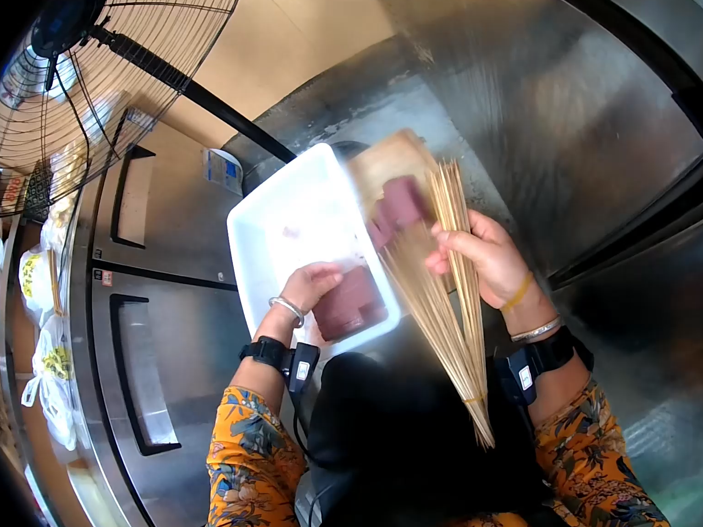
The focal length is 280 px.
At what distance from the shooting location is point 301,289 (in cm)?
40.8

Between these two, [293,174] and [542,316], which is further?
[293,174]

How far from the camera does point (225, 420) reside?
0.27 meters

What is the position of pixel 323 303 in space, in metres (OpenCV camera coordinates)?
(-0.050, 0.070, 0.489)

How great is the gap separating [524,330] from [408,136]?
0.45 metres

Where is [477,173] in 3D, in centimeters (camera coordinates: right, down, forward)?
(41.0, -30.4, 83.9)

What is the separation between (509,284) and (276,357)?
11.21 inches

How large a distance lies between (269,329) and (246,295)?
18.7cm

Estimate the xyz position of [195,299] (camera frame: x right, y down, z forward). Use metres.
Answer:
(-0.411, 0.092, 0.656)

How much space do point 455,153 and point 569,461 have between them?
0.88 metres

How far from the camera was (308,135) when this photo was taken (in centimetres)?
108.9

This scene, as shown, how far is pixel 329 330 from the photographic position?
469mm

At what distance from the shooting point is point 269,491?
208 mm

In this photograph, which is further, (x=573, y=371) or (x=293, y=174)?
(x=293, y=174)

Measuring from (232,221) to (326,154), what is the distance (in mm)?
242

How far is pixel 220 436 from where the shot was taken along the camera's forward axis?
253 millimetres

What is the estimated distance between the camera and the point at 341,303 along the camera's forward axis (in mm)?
474

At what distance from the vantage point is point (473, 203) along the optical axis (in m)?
0.83

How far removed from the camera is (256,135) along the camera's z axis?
0.62 metres

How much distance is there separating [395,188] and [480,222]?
0.12 m
